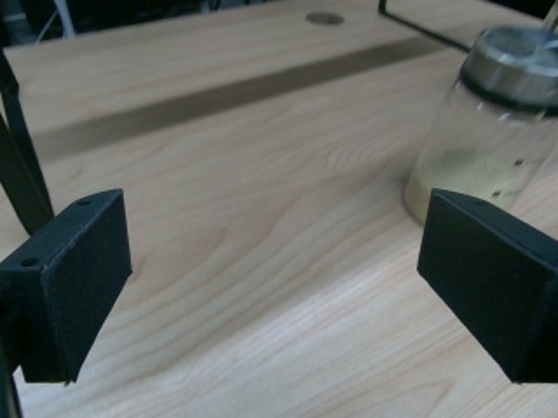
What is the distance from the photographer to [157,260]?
19.3 centimetres

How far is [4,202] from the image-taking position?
0.697ft

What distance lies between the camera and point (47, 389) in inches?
5.82

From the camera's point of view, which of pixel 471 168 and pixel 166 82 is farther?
pixel 166 82

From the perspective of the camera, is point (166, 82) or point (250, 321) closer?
point (250, 321)

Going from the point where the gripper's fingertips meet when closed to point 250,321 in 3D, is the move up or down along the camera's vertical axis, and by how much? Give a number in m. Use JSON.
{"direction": "down", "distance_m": 0.046}

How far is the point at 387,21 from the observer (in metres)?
0.450

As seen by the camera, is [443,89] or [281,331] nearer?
[281,331]

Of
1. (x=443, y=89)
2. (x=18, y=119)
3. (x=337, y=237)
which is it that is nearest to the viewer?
(x=337, y=237)

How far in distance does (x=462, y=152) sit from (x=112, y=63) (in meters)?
0.304

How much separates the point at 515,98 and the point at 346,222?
0.099 meters

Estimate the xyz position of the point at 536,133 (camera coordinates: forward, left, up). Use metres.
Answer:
(0.171, -0.109, 0.032)

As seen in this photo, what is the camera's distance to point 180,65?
34.2 centimetres

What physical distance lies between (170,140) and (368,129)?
0.147 meters

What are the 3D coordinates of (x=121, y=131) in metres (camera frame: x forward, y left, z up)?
(0.265, 0.115, 0.057)

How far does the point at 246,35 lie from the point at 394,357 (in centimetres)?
34.9

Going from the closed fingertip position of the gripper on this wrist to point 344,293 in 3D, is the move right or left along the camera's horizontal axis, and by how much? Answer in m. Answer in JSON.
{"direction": "right", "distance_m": 0.032}

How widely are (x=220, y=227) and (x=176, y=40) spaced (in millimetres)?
259

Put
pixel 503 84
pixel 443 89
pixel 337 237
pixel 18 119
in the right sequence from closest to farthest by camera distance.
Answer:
pixel 503 84
pixel 337 237
pixel 18 119
pixel 443 89

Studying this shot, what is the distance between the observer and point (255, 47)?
0.379 m

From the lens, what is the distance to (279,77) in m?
0.338

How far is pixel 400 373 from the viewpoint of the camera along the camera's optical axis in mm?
167

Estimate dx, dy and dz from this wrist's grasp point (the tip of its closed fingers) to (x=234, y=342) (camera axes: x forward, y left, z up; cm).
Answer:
(5.5, 2.0, -5.3)

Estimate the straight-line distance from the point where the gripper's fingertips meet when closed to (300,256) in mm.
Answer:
93

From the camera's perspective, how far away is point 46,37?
2.027 meters

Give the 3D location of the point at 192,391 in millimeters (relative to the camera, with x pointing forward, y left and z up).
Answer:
(153, 36, -76)

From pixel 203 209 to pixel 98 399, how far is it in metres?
0.110
